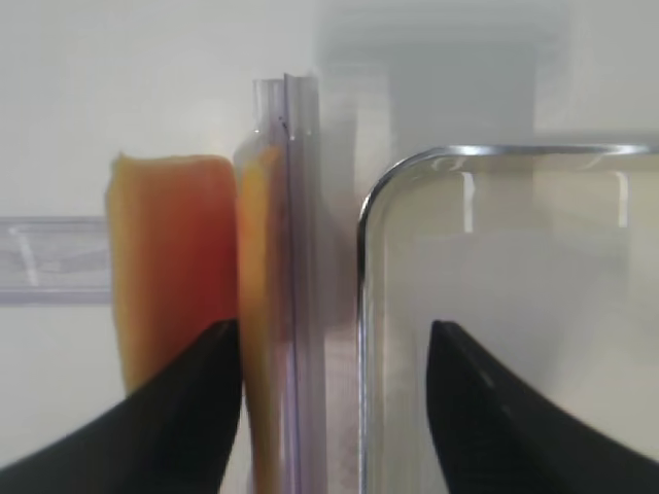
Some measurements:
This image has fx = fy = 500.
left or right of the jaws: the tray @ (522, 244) Right.
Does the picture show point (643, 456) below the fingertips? Yes.
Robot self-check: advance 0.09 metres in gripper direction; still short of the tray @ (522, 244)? No.
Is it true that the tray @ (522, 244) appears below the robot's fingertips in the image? No.
